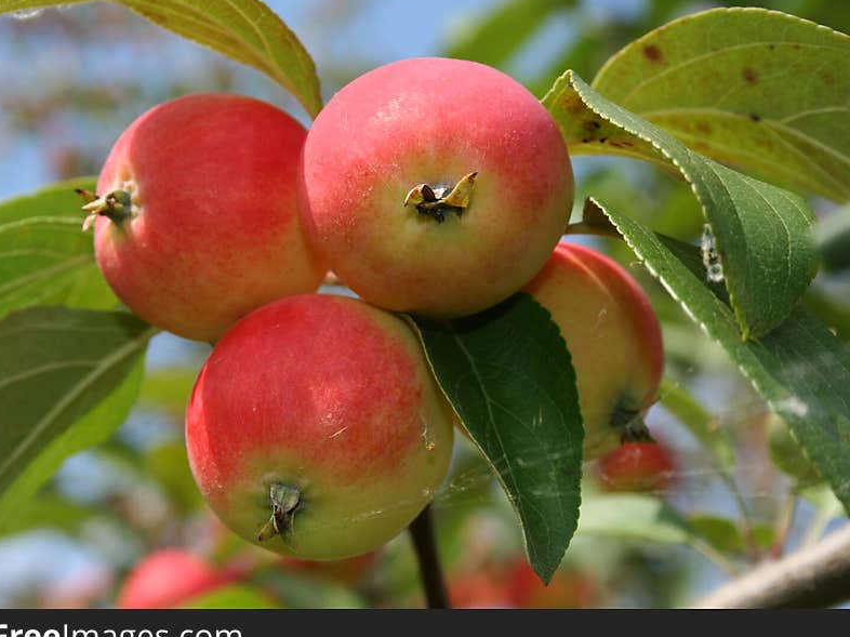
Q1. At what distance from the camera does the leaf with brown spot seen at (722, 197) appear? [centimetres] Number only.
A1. 27.0

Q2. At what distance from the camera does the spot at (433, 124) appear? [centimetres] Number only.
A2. 27.9

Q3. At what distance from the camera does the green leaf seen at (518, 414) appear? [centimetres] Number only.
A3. 29.6

